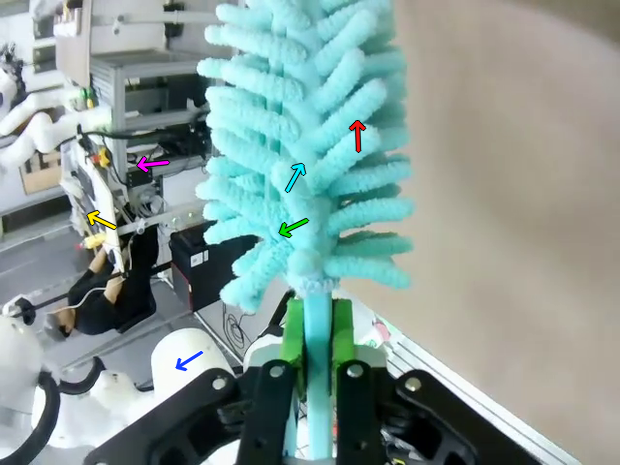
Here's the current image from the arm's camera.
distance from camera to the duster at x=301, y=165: 100 millimeters.
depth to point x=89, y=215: 2112 millimeters.
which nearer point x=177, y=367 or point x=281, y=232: Point x=281, y=232.
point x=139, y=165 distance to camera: 1706 millimeters.
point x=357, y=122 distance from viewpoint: 95 millimeters.
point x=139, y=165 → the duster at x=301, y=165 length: 1885 millimeters.
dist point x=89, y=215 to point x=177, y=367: 2165 millimeters.
